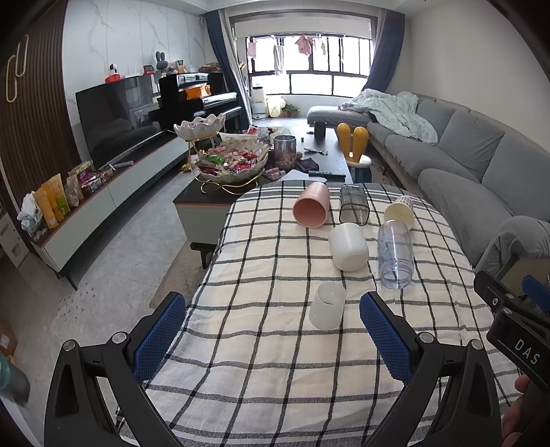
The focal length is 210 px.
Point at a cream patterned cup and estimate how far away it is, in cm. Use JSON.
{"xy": [400, 211], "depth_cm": 40.2}
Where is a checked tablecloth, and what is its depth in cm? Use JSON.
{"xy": [261, 268], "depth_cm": 37.6}
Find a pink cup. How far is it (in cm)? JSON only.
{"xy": [310, 210], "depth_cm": 44.7}
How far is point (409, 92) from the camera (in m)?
1.904
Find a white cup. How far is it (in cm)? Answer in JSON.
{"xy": [347, 247], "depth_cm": 33.6}
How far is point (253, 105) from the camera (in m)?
4.144
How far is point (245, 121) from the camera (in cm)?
307.2
